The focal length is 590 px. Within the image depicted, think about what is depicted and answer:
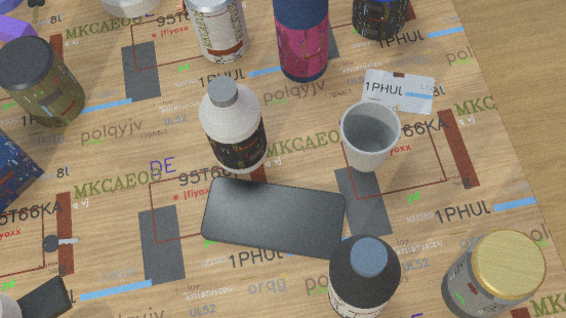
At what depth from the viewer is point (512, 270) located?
50.5 centimetres

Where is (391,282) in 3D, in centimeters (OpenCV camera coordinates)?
(9.4, 10.7, 52.1)

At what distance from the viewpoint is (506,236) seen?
1.693 feet

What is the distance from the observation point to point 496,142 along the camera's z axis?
709mm

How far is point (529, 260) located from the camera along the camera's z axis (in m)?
0.51

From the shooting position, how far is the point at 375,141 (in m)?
0.71

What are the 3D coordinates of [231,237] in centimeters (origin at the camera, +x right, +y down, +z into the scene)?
(-6.0, 8.9, 67.6)

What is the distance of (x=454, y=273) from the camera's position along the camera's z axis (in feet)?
1.89

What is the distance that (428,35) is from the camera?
0.77 meters

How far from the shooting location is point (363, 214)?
685 mm

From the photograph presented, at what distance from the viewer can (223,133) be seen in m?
0.61
